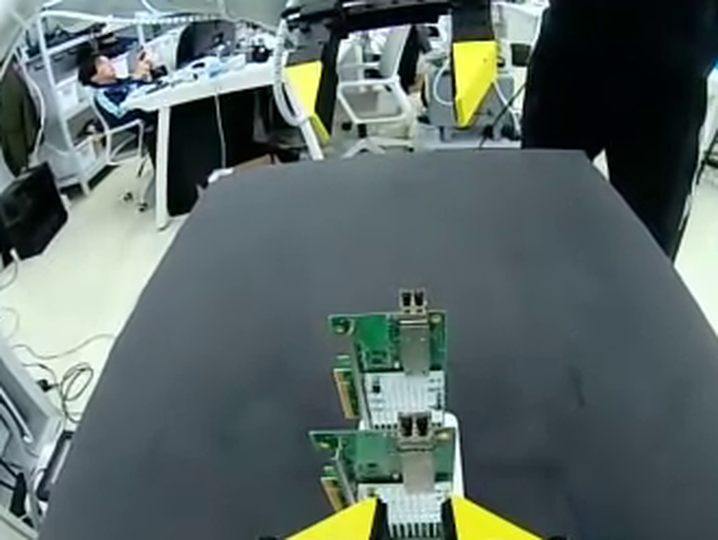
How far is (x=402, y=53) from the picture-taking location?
93.80 inches

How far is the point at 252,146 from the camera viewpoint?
97.26 inches

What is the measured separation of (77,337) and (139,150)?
4.015 feet

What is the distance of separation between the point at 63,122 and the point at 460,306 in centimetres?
364.7

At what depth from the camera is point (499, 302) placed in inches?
17.77

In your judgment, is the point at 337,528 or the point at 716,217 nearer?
the point at 337,528

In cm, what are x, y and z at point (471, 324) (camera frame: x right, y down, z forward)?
(10.9, 5.2, 43.4)

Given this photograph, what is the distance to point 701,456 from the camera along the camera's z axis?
0.266 m

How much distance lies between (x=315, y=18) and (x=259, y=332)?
1.049ft

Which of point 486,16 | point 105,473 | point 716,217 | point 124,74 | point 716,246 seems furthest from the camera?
point 124,74

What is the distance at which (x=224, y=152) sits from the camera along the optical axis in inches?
92.57

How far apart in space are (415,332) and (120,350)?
1.332 ft

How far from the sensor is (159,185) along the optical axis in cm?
235.0

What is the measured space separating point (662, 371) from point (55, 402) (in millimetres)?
1937

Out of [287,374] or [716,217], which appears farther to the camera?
[716,217]

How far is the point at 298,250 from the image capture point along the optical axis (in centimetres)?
58.2

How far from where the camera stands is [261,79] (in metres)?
1.932

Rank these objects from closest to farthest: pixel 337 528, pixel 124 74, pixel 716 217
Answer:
pixel 337 528 < pixel 716 217 < pixel 124 74

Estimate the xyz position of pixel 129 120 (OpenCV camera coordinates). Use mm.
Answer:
(-1350, -901, 2338)

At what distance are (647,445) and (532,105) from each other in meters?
0.866

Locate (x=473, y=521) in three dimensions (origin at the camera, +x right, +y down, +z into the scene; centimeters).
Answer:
(2.5, 5.7, 9.1)

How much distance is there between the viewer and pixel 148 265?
2154 mm

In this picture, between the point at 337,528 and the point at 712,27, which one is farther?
the point at 712,27
